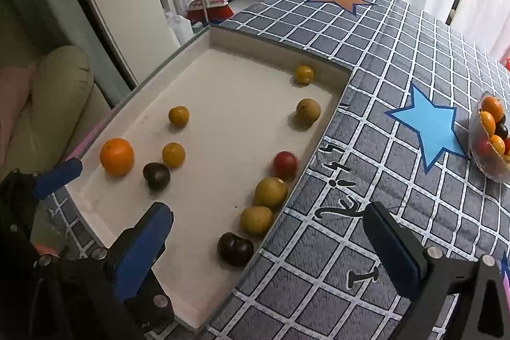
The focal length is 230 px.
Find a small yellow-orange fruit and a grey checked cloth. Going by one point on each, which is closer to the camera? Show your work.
Small yellow-orange fruit: pixel (173, 154), depth ≈ 20.2 cm
Grey checked cloth: pixel (384, 71), depth ≈ 28.2 cm
Comparison: 20.2 < 28.2
Answer: small yellow-orange fruit
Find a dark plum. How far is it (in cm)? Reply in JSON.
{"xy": [156, 176], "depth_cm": 18.7}
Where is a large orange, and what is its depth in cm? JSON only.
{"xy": [116, 156], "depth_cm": 19.2}
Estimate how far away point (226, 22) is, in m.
0.35
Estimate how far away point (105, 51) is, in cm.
72.2
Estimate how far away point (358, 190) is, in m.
0.20
